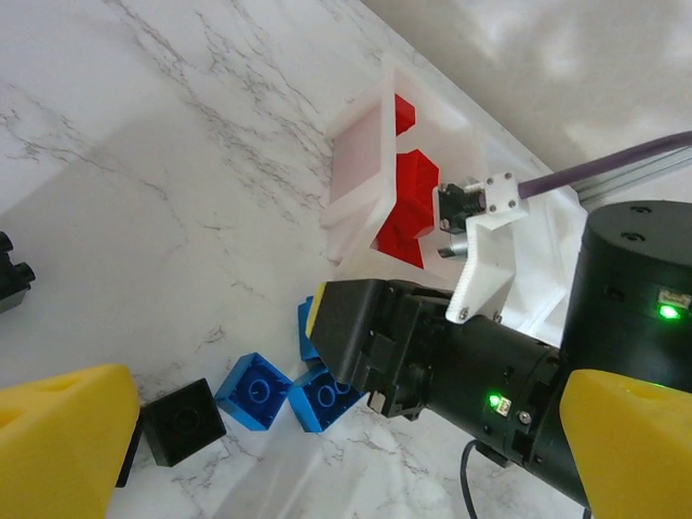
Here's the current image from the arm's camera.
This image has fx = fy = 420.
Please tell me the depth of pixel (x=17, y=251) as seen from the camera. 8.1 in.
Which one is closer up, pixel (x=203, y=458) or pixel (x=341, y=409)? Pixel (x=203, y=458).
What depth would a depth sensor at the camera report for pixel (x=66, y=49)? 9.9 in.
Note to self: check how much farther pixel (x=451, y=266) is from the camera than pixel (x=239, y=363). 4.6 in.
How far is pixel (x=341, y=409) away from pixel (x=308, y=88)? 11.0 in.
Pixel (x=308, y=88): less than 36 in from camera? True or false? True.
